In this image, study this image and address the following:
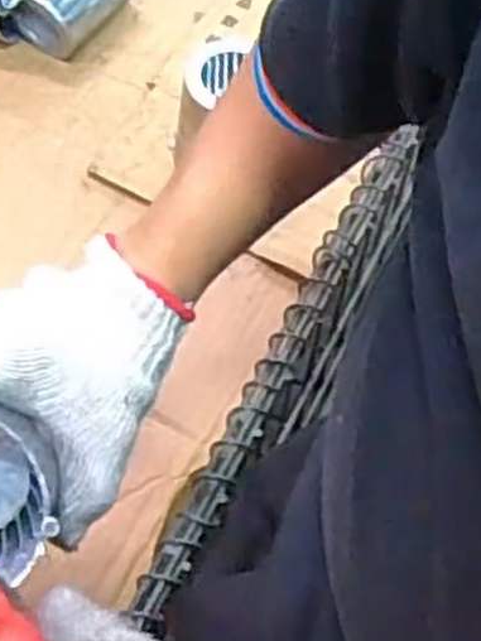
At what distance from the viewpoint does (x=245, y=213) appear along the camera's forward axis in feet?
1.567

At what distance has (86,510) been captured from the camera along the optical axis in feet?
1.557

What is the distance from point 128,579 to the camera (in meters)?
0.673

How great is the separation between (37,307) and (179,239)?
8.2cm

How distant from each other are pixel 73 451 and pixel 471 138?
0.273m

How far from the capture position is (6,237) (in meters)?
0.809

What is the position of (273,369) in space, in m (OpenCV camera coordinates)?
(0.023, 0.033, 0.671)

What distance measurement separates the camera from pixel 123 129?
869 mm

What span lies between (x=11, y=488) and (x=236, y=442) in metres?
0.183

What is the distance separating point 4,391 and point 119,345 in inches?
2.35

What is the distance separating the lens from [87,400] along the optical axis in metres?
0.461

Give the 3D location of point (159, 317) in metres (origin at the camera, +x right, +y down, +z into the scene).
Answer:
(-0.041, -0.002, 0.476)

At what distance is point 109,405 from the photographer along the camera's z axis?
465mm

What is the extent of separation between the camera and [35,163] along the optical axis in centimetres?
84.5

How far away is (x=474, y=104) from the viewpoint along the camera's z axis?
27.1cm

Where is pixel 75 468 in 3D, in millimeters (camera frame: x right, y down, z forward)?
(-82, 72, 471)

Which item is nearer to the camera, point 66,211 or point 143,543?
point 143,543

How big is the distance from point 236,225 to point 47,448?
0.146 metres

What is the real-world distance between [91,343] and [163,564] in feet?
0.631
